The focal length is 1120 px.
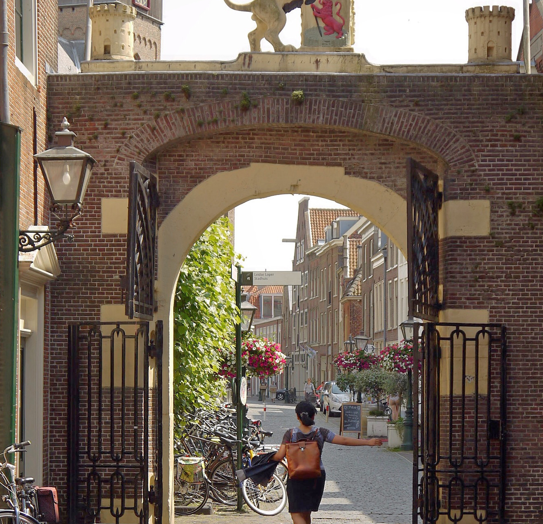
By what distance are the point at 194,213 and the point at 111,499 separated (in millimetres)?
3292

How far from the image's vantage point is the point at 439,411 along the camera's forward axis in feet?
39.8

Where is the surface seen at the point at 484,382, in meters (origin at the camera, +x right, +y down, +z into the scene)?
(2.31, 1.31, 12.24)

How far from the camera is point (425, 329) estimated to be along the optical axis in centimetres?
1180

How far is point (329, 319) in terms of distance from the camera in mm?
69473

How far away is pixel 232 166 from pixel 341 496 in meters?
7.04

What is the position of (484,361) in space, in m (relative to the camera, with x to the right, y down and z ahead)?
(2.31, 1.08, 12.24)

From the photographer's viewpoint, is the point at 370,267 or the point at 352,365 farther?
the point at 370,267

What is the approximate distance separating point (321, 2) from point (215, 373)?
24.3ft

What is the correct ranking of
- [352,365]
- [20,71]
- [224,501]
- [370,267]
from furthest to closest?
[370,267] > [352,365] > [224,501] > [20,71]

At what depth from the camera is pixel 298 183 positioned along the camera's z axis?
1302 centimetres

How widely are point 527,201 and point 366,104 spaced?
2069 mm

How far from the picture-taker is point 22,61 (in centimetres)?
1181

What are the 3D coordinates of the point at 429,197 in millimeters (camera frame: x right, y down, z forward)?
(1716, -706, 12240)

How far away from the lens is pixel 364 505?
1666 centimetres

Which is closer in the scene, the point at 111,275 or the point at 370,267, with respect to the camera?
the point at 111,275

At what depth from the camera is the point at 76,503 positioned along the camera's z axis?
11948mm

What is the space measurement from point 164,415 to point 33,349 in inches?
69.6

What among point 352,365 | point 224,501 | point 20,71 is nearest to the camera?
point 20,71

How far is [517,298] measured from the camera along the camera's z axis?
1230 centimetres

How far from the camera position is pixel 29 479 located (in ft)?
31.1

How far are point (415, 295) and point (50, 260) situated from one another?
3808 mm
